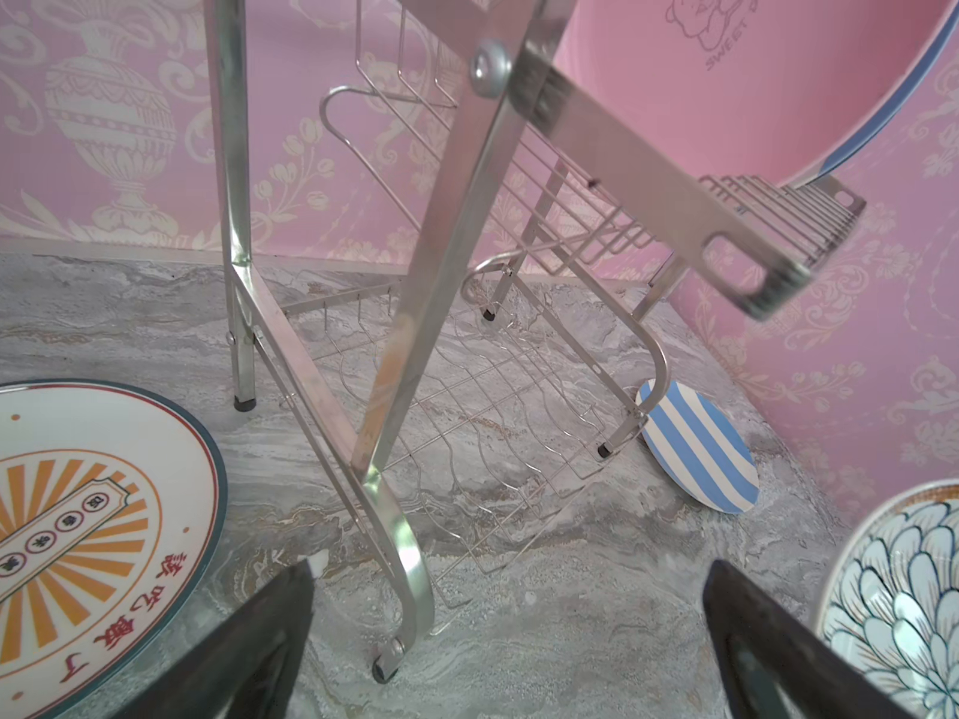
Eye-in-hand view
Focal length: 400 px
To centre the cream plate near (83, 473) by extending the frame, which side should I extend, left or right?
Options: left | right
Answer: left
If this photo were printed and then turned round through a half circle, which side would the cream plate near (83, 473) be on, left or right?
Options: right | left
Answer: right
